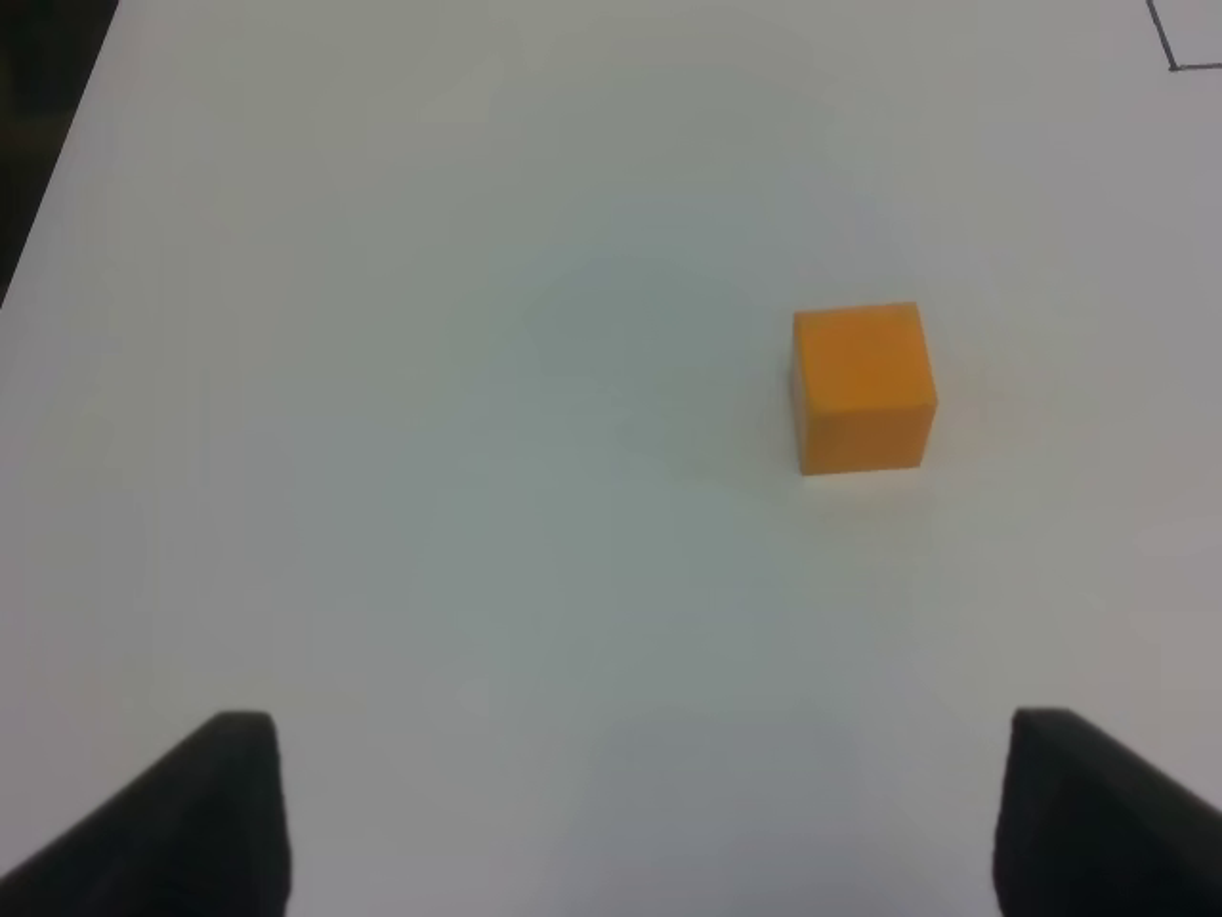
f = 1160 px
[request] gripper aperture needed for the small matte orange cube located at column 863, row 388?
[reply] 4.5 centimetres
